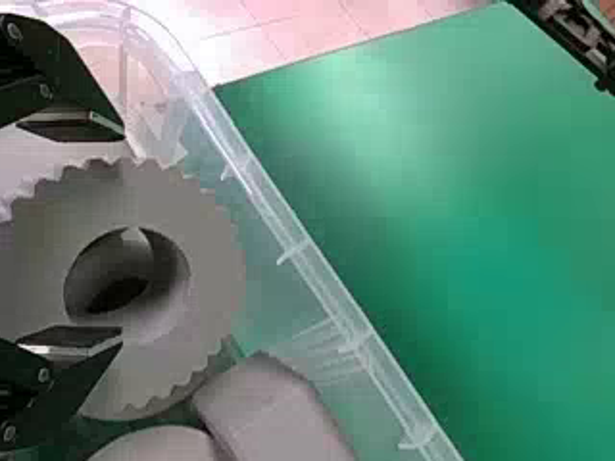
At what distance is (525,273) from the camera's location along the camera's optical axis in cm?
42.2

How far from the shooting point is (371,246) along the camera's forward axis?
0.368m

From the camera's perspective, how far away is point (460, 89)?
0.483m

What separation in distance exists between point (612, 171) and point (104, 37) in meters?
0.592

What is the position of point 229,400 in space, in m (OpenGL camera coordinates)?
(-0.040, -0.087, -0.210)

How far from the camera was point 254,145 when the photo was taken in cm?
36.2

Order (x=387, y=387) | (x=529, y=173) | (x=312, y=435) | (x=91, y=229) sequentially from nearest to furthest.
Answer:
(x=91, y=229)
(x=387, y=387)
(x=312, y=435)
(x=529, y=173)

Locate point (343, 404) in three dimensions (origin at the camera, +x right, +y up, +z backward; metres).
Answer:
(0.017, -0.084, -0.200)

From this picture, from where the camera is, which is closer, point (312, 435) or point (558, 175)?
point (312, 435)

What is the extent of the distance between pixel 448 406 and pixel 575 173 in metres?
0.341

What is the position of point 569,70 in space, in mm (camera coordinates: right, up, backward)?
(365, 223, -578)

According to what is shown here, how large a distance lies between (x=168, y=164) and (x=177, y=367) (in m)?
0.118

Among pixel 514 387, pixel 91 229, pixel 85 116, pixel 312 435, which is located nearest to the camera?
pixel 85 116

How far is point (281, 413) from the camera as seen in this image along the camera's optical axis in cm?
20.1

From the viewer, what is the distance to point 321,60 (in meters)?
0.423

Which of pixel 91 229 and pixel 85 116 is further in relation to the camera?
pixel 91 229

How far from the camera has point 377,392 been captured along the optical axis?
175mm

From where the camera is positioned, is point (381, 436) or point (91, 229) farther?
point (381, 436)

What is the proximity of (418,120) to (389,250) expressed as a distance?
0.517 ft

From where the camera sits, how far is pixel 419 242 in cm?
38.8

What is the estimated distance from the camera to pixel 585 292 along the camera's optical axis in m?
0.445

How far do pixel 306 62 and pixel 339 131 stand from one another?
82 mm

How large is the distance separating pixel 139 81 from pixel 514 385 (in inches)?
15.08
